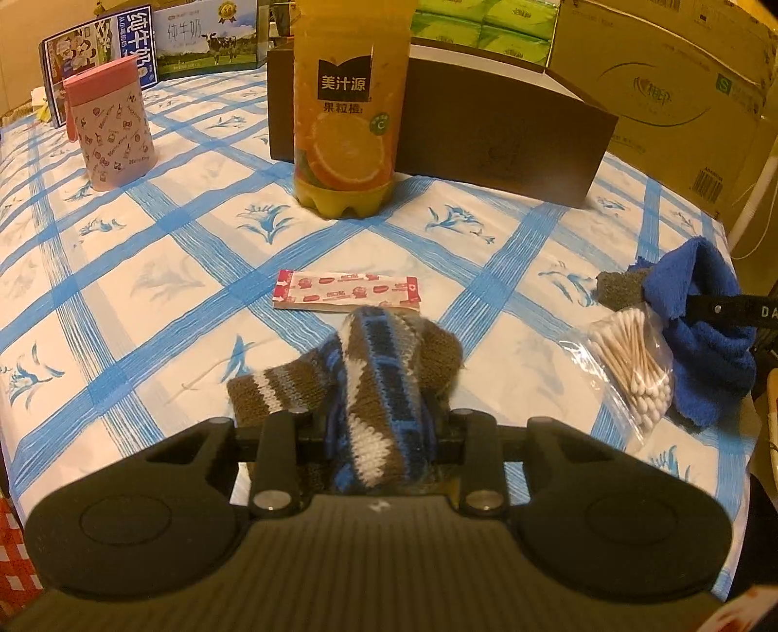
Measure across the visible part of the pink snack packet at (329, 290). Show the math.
True span ≈ 9.0 cm
Endpoints: (274, 288), (419, 295)
Span in pixels = sqrt((419 - 274)^2 + (295 - 288)^2) = 145 px
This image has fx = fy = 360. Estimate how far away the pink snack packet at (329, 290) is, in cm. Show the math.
Distance from the camera = focal length * true span / span in pixels = 360 * 9.0 / 145 = 22.3 cm
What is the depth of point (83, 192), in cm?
29.1
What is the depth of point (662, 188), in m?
0.453
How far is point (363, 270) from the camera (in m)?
0.244
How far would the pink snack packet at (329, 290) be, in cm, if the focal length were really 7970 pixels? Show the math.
Distance from the camera = focal length * true span / span in pixels = 7970 * 9.0 / 145 = 494.7 cm
